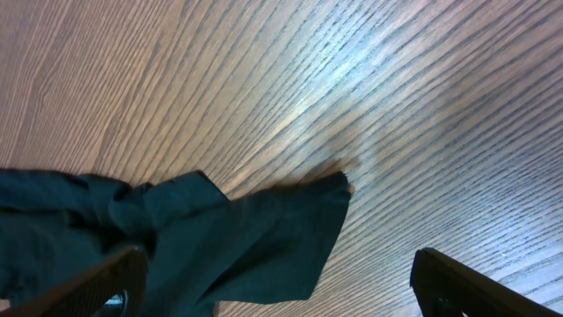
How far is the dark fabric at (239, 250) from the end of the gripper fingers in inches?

5.7

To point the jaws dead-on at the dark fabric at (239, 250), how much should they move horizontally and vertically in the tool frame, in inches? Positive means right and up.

-1.3, -3.6

